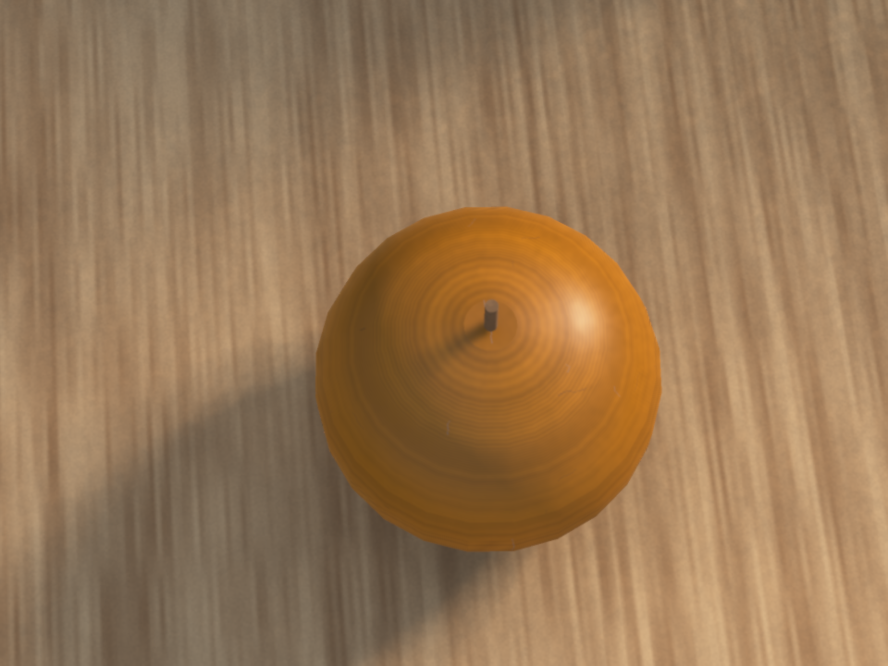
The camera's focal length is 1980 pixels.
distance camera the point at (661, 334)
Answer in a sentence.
That's 17.0 inches.
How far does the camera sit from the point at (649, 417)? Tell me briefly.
Close to 15.1 inches.
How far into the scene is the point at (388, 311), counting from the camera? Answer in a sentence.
The depth is 14.6 inches.
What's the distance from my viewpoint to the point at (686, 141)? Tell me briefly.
Around 17.6 inches.
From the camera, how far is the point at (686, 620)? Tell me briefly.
Roughly 16.2 inches.
